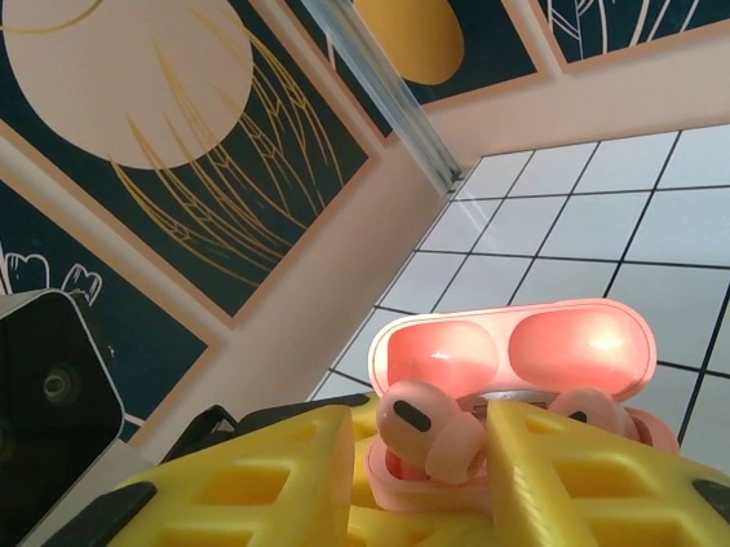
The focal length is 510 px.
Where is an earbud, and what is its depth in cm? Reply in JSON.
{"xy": [424, 427], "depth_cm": 9.3}
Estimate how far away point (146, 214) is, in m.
0.577
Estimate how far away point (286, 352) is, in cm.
68.0
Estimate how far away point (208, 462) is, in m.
0.070
